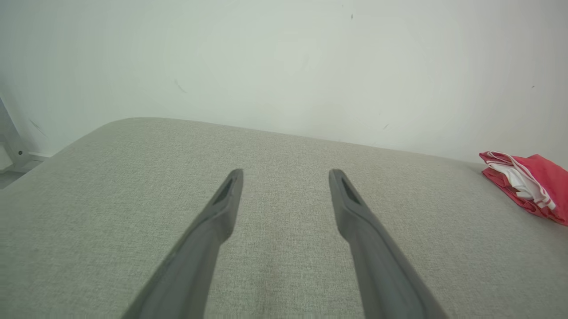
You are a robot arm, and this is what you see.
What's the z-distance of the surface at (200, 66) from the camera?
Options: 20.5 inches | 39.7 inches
20.5 inches
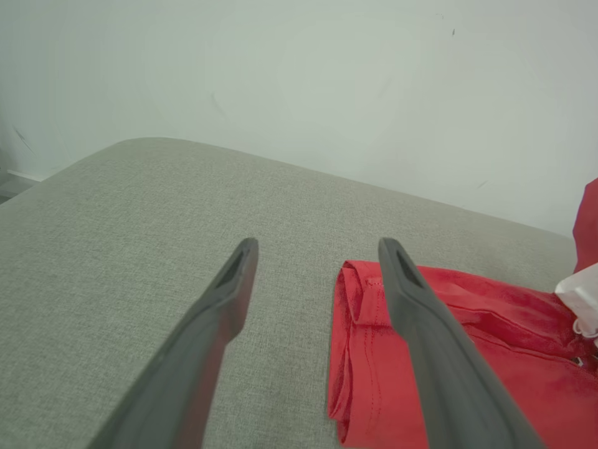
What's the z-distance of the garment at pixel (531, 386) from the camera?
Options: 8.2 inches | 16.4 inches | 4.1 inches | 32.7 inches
8.2 inches
